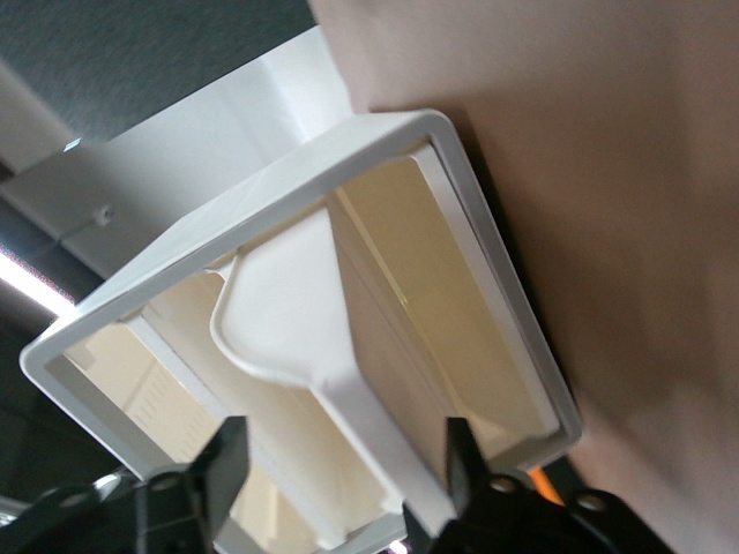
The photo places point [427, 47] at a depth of 25.4 cm.
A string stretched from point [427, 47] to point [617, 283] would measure 16.7 cm.
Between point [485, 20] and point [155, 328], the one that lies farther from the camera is point [155, 328].
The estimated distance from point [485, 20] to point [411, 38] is 10.8 cm.
